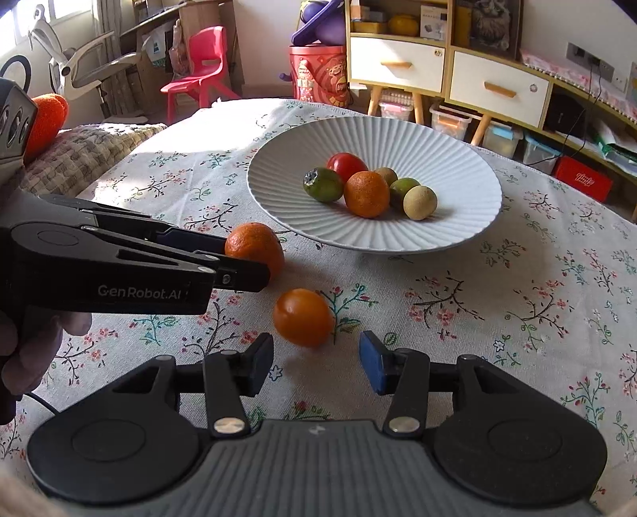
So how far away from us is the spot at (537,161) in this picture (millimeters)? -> about 884 millimeters
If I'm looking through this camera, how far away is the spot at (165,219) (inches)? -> about 9.9 inches
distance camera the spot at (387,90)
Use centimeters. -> about 100.7 centimeters
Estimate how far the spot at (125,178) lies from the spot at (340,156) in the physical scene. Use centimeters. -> about 28.2 centimeters
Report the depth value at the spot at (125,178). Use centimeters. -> about 31.6 centimeters
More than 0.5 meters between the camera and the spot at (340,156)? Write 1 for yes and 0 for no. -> 0
